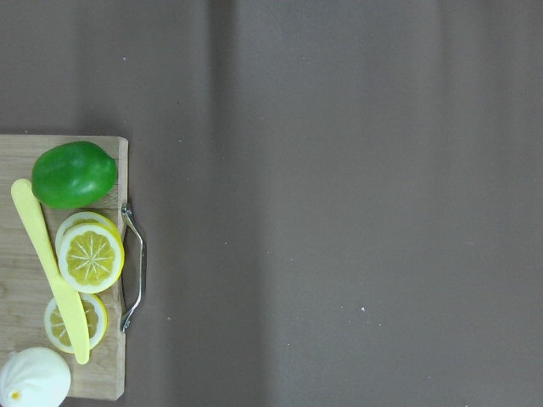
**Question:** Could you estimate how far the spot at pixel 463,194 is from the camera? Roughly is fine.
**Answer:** 0.34 m

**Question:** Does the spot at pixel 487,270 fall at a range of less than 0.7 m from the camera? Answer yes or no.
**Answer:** Yes

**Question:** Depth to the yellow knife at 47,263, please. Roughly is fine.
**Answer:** 0.35 m

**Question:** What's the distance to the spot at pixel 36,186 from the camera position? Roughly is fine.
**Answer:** 0.31 m

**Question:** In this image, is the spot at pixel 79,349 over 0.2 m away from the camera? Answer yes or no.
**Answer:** Yes

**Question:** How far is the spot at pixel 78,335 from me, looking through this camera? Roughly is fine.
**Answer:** 0.34 m

